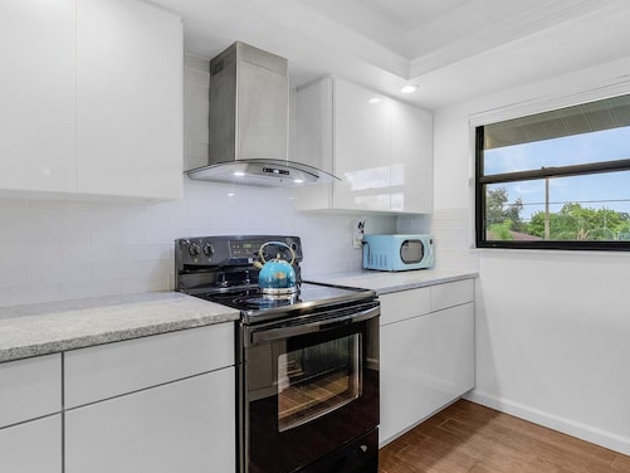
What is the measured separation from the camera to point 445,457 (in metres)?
2.16

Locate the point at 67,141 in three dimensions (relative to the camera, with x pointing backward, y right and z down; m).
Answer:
(-1.36, -0.89, -0.34)

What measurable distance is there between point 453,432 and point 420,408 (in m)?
0.29

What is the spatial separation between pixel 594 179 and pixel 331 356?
76.8 inches

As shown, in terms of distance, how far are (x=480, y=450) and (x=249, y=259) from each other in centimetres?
169

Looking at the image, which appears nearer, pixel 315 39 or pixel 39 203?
pixel 39 203

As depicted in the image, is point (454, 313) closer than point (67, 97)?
No

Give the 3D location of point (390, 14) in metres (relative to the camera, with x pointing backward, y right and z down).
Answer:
(-2.29, 0.44, -1.31)

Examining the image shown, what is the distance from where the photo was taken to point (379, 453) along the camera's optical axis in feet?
7.18

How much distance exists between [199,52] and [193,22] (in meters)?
0.30

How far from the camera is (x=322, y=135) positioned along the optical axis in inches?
93.2

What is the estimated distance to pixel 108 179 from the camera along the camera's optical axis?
4.80 ft

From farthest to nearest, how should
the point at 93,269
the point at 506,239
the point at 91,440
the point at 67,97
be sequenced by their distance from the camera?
the point at 506,239 → the point at 93,269 → the point at 67,97 → the point at 91,440

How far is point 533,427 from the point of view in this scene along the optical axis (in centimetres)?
253

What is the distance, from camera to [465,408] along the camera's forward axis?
110 inches

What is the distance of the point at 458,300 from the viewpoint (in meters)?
2.69

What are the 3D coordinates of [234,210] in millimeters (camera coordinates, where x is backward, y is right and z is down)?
(-2237, -471, -151)

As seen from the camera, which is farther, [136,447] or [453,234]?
[453,234]

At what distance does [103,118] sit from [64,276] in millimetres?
707

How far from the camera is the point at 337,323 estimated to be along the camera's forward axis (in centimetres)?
173

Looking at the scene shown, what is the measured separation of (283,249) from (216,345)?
3.11ft

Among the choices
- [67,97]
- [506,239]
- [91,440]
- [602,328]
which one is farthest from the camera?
[506,239]

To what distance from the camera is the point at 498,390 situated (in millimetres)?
2758
